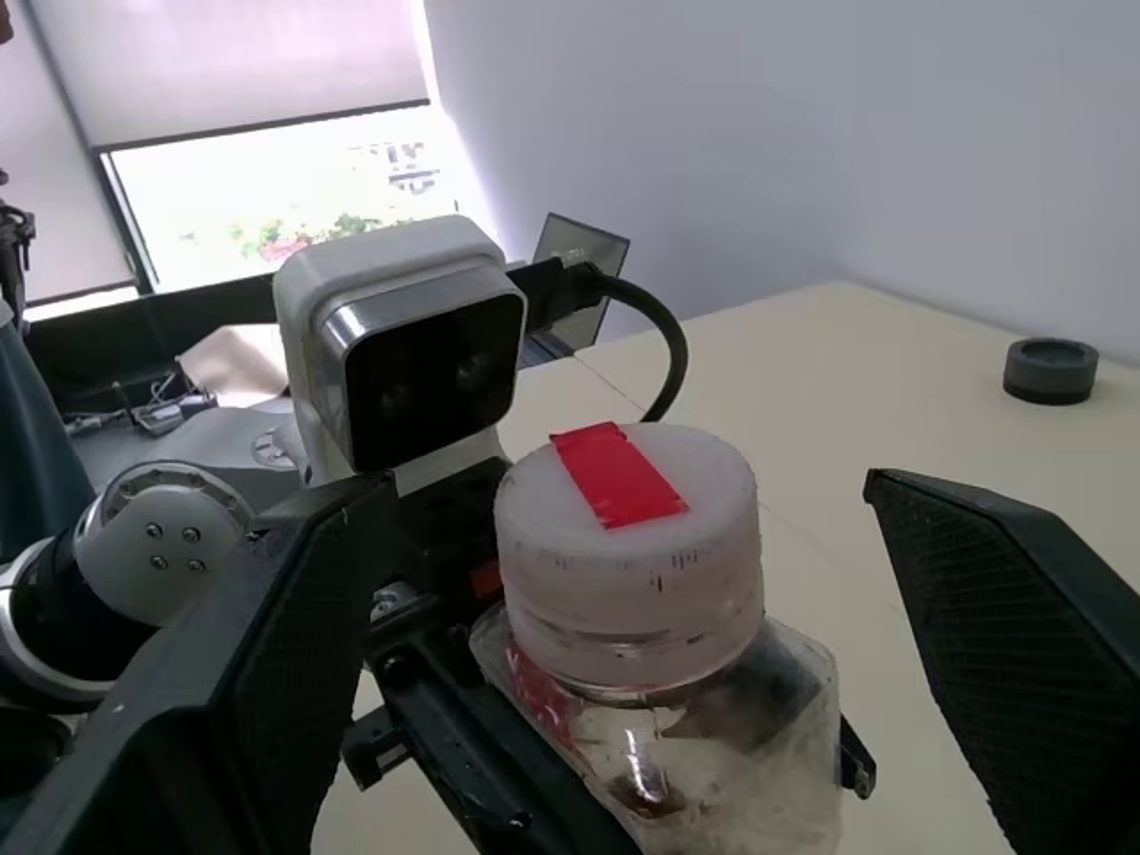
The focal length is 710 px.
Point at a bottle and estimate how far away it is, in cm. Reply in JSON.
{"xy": [690, 708], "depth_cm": 10.2}
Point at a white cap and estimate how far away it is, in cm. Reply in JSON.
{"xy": [638, 606], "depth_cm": 9.1}
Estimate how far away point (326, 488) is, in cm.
9.3
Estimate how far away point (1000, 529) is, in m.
0.075
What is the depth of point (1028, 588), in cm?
6.9
